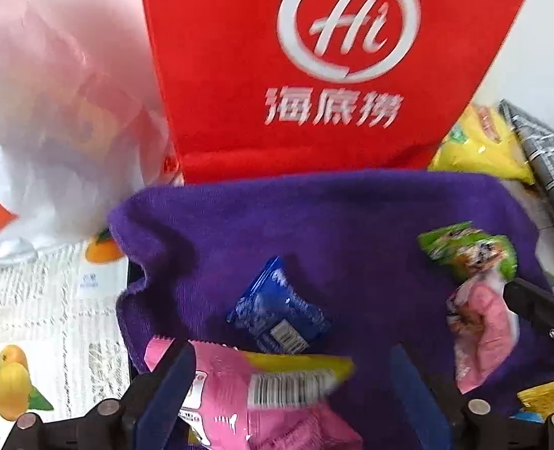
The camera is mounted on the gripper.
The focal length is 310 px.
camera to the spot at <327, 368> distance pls About 12.4 centimeters
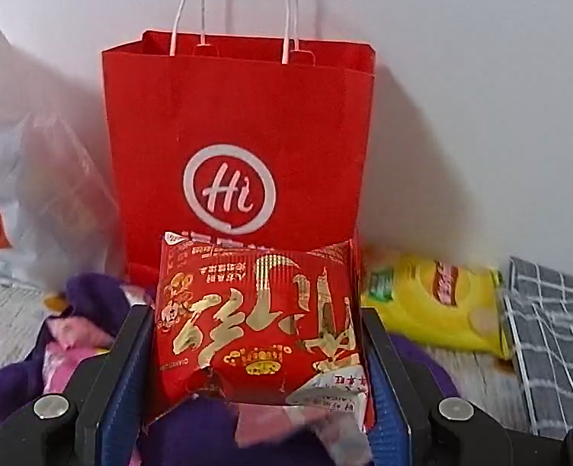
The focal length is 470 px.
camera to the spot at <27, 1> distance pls About 42.3 centimeters
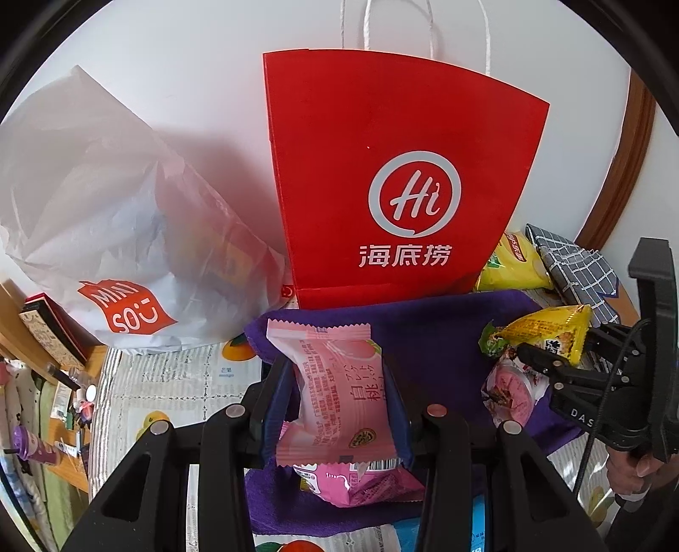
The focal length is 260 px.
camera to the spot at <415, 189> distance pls About 19.2 centimeters
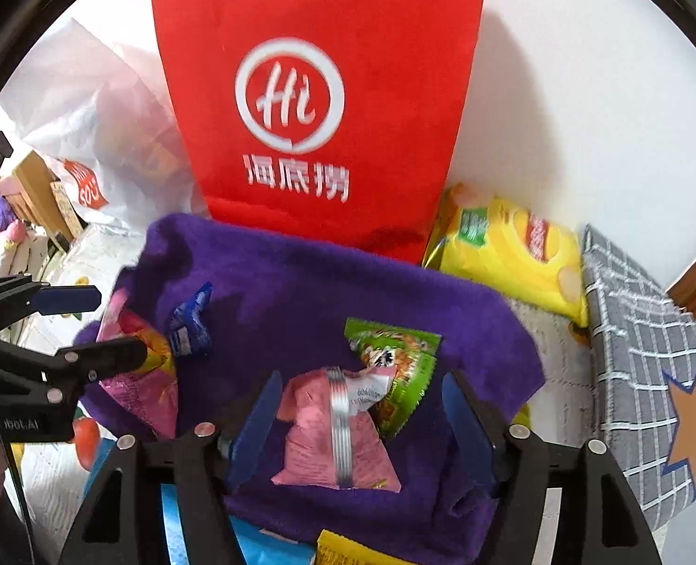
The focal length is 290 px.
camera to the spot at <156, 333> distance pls About 17.4 centimeters
